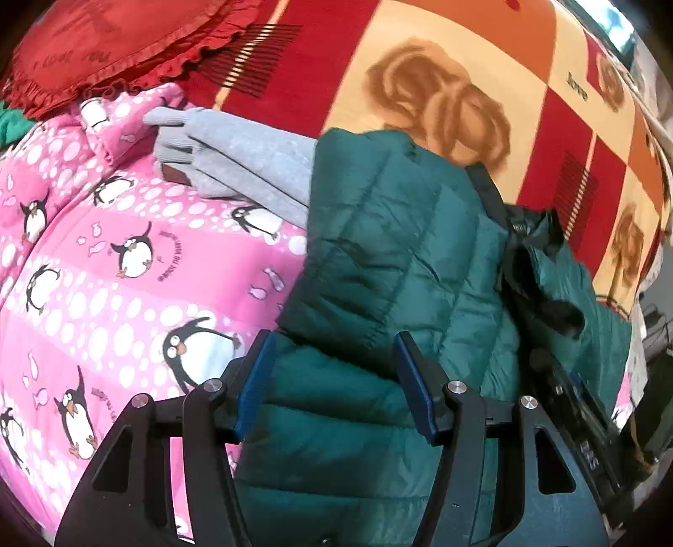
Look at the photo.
| viewer distance to point (160,336) | 0.138 metres. |
| est. distance point (234,298) to point (433,293) | 0.142 metres. |
| viewer distance to point (159,169) | 0.213 metres. |
| point (433,293) distance to camera | 0.174 metres. |
| Euclidean point (159,169)–point (498,292) | 0.349 metres. |
| point (498,292) vs point (480,146) nearer | Point (498,292). |
| depth of point (214,118) | 0.194 metres. |
